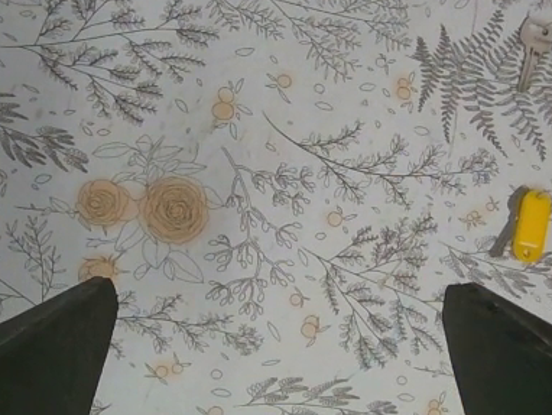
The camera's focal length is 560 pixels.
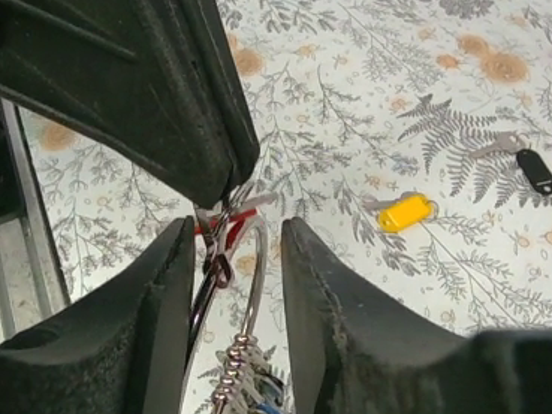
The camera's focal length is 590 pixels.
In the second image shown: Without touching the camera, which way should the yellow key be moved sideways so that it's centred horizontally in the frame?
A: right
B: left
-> B
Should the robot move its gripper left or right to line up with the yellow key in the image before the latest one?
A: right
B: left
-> A
